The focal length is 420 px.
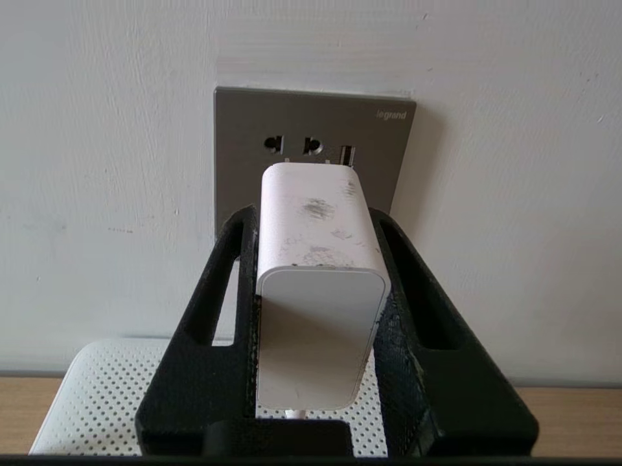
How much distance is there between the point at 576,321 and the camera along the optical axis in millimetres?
273

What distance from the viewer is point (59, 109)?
173mm

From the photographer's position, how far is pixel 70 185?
0.192 metres

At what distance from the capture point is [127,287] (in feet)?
0.748

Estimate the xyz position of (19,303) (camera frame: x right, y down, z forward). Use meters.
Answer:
(-0.170, 0.041, 0.228)

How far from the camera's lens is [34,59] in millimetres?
161

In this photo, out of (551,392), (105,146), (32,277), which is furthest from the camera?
(551,392)

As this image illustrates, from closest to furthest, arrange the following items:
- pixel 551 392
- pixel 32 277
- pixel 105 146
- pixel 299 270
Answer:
pixel 299 270 → pixel 105 146 → pixel 32 277 → pixel 551 392

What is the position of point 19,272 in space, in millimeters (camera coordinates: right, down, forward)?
(-161, 22, 217)

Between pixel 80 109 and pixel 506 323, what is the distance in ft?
0.864

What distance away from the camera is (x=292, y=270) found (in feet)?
0.262

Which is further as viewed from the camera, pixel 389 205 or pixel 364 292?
pixel 389 205

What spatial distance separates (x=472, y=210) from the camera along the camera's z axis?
218 millimetres

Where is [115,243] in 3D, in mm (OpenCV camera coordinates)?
(-102, 6, 211)

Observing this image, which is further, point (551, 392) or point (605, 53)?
point (551, 392)

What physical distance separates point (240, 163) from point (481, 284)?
0.508 feet

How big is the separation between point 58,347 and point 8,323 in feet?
0.106

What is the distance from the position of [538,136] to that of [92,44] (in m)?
0.196

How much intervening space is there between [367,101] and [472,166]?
0.064 metres

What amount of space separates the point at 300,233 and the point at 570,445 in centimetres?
29.5

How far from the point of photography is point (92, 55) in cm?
16.2

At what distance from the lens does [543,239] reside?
23.3 cm

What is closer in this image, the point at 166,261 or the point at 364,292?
the point at 364,292
